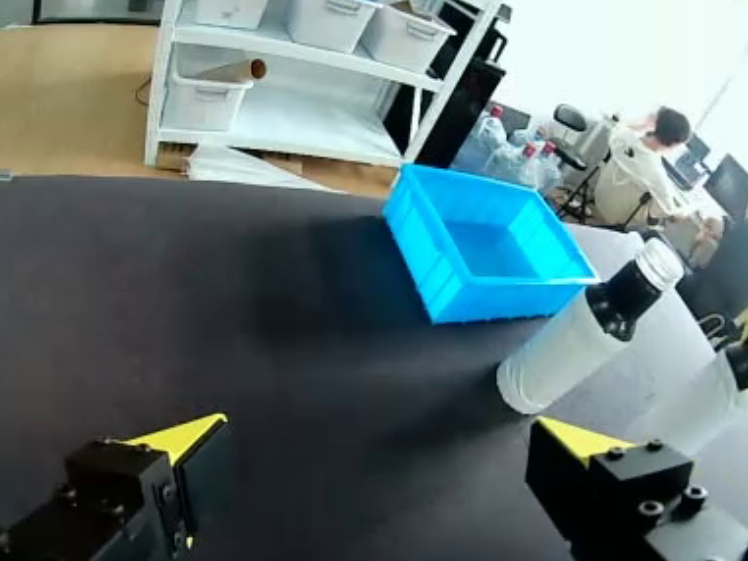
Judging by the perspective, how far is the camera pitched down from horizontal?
roughly 43°
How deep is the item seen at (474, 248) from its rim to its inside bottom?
roughly 67 millimetres
